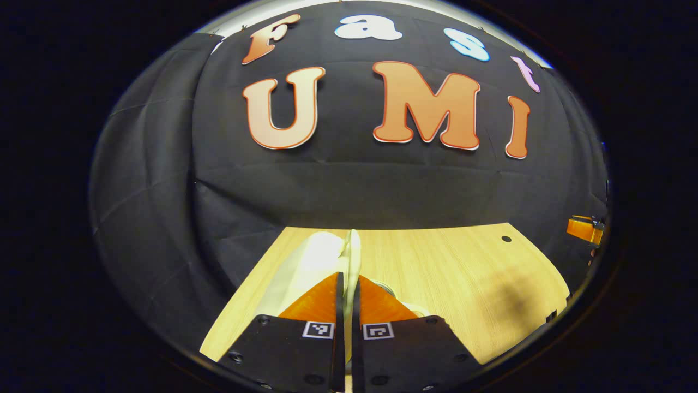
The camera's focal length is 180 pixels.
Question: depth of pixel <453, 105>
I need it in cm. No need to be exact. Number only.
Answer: 42

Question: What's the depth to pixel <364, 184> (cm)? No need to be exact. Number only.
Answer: 61

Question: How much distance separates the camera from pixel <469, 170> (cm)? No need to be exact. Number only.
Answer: 52

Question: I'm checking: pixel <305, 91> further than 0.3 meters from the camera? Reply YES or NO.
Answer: YES

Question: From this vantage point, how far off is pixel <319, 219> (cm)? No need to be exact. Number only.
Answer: 72

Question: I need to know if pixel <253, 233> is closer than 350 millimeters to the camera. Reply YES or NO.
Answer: NO

